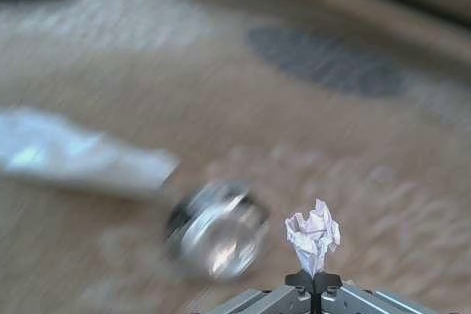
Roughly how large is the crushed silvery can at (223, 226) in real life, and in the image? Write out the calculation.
Actual size ≈ 8.4 cm
Endpoints: (182, 262), (255, 199)
Size in pixels = √((255 - 182)² + (262 - 199)²) = 96 px
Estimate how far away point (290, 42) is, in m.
0.879
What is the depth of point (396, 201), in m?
0.478
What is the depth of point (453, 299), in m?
0.372
